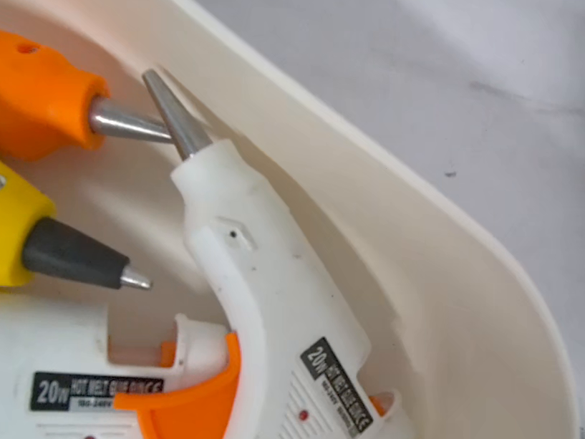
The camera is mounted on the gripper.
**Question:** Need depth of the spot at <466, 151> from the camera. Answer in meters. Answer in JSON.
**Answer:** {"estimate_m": 0.165}

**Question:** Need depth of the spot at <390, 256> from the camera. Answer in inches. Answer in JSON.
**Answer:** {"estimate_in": 5.7}

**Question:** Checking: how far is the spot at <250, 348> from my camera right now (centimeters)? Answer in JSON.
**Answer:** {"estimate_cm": 11.3}

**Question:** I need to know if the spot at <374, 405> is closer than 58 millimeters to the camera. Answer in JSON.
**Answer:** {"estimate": false}

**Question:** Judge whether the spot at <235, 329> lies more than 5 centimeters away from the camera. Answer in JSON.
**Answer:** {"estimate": true}

